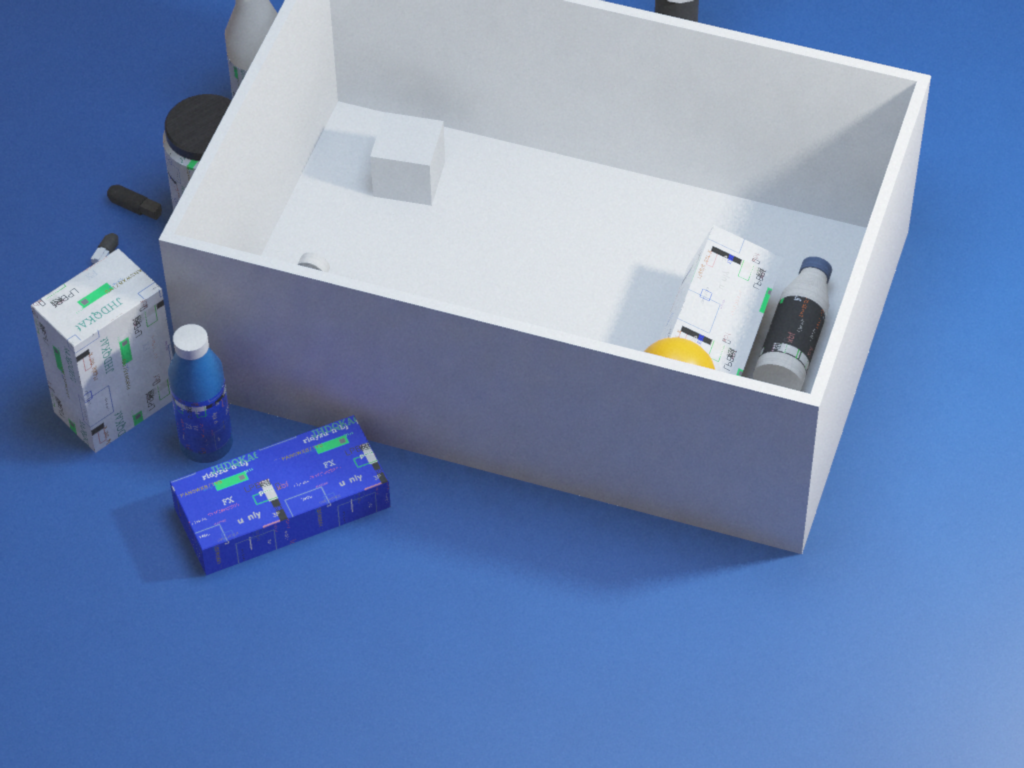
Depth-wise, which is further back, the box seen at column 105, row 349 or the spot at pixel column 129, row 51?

spot at pixel column 129, row 51

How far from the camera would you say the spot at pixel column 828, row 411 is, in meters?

2.59

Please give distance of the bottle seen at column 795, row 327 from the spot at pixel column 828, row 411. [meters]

0.20

